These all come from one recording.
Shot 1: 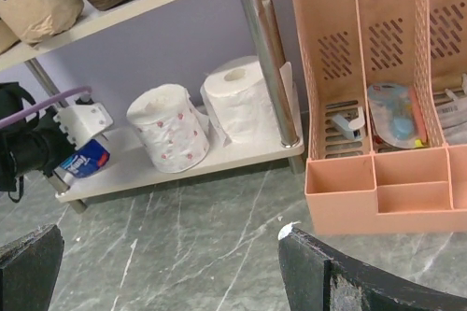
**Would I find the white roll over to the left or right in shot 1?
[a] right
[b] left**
[b] left

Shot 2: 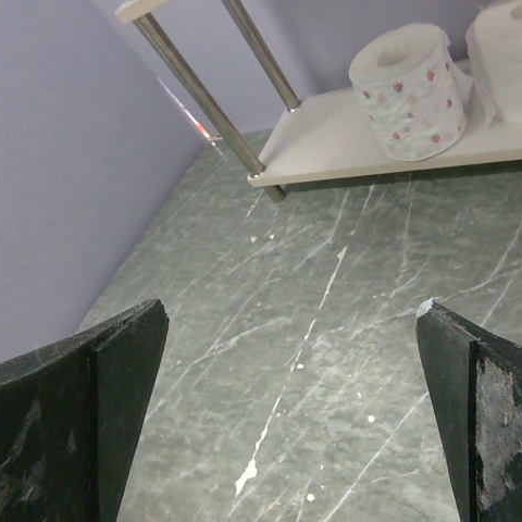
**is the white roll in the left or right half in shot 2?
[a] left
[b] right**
[b] right

